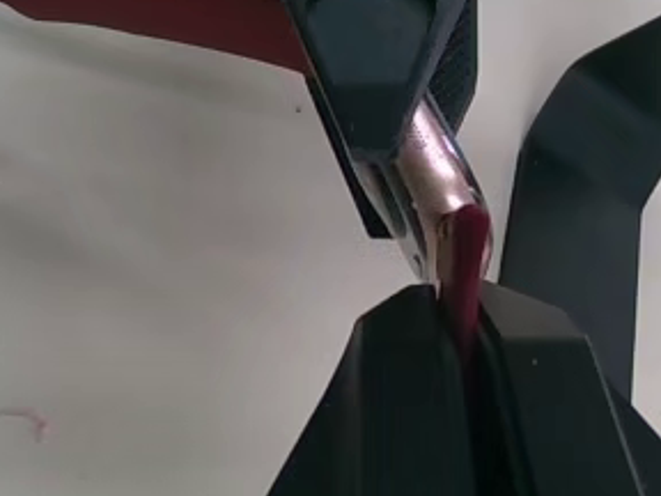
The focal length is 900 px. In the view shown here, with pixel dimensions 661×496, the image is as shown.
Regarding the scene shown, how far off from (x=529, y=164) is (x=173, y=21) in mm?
154

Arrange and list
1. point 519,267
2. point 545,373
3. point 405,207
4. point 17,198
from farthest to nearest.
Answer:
1. point 519,267
2. point 17,198
3. point 405,207
4. point 545,373

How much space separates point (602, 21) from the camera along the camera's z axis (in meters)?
0.300

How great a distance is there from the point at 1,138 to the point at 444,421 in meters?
0.128

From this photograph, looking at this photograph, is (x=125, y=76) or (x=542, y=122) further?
(x=542, y=122)

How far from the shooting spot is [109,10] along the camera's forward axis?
5.01 inches

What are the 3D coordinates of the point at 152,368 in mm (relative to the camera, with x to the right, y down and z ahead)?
(-34, 23, 174)

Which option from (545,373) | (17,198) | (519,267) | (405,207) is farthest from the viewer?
(519,267)

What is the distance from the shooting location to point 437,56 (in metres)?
0.095

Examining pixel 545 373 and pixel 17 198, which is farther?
pixel 17 198

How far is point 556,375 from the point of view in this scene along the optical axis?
71mm

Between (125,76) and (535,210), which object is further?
(535,210)

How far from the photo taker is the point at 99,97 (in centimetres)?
18.4

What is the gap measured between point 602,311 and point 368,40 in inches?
7.07

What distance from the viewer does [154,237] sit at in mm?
182

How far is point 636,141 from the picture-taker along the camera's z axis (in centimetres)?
26.9

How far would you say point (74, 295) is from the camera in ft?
0.558

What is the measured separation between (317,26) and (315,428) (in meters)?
0.043

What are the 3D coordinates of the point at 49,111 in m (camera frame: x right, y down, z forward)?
(-0.055, -0.027, 0.177)

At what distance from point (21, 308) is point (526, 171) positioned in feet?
0.479

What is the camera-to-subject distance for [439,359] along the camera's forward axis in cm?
7.5

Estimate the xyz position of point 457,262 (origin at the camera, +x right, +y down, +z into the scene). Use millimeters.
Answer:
(12, 1, 83)
